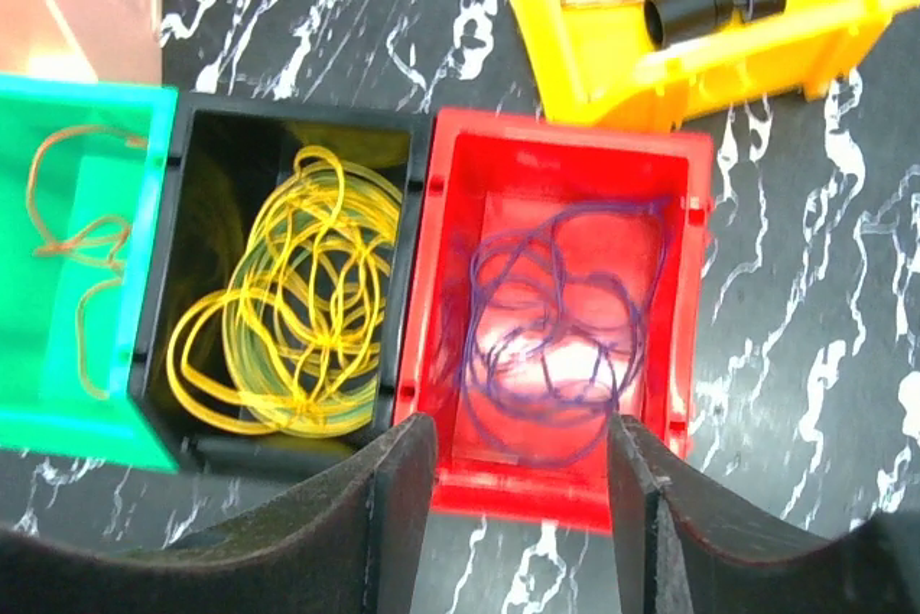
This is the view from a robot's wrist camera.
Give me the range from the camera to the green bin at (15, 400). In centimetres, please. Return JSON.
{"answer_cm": 34.0}
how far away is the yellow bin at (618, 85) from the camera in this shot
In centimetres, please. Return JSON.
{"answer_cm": 27.6}
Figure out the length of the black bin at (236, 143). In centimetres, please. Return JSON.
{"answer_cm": 17.6}
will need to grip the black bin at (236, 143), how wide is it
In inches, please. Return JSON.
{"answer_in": 4.6}
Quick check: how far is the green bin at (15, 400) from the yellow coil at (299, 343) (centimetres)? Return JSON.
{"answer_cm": 16.0}
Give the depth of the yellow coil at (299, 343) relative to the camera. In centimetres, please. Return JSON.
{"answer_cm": 34.4}
